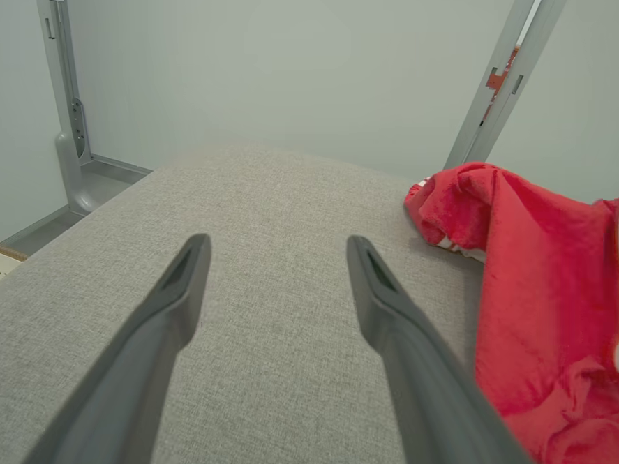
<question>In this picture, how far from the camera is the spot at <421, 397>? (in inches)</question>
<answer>2.6 in.</answer>
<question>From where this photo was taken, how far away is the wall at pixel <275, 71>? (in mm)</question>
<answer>742 mm.</answer>
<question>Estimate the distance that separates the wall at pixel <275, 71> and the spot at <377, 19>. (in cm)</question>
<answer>22.6 cm.</answer>
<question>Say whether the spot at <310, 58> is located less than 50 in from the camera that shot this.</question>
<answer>Yep.</answer>
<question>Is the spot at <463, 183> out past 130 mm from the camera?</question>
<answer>Yep.</answer>
